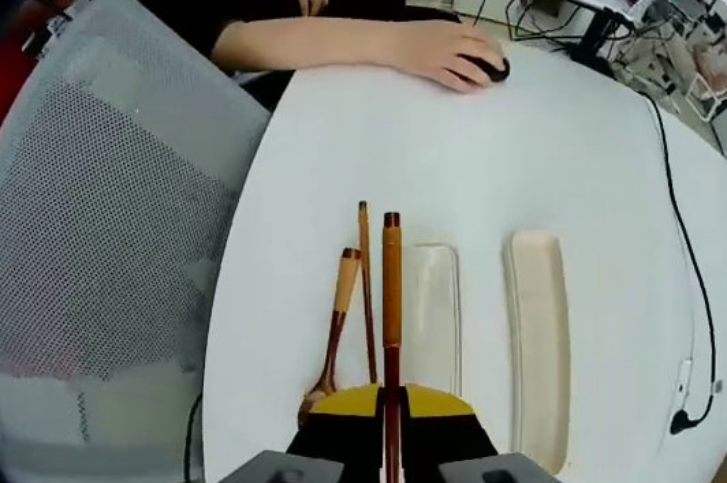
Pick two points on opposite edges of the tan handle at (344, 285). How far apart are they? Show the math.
Real span: about 5.5 cm
Opposite edges: (339, 312), (352, 249)
Span in pixels = sqrt((352 - 339)^2 + (312 - 249)^2) = 64 px
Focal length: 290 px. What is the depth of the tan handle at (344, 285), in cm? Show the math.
Depth = focal length * real span / span in pixels = 290 * 5.5 / 64 = 24.9 cm
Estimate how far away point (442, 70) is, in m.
0.27
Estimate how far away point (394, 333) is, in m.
0.12
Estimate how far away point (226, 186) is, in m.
0.28
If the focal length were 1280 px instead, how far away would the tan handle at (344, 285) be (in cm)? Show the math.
Depth = focal length * real span / span in pixels = 1280 * 5.5 / 64 = 110.0 cm
